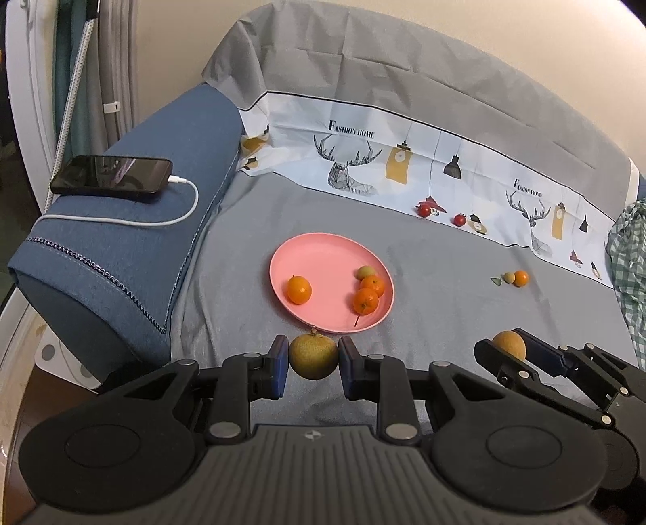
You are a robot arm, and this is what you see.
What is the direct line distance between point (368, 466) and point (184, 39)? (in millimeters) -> 1103 mm
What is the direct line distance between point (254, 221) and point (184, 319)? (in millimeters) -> 239 mm
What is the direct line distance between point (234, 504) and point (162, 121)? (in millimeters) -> 569 mm
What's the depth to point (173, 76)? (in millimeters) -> 785 mm
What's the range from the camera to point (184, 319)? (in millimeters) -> 364 mm
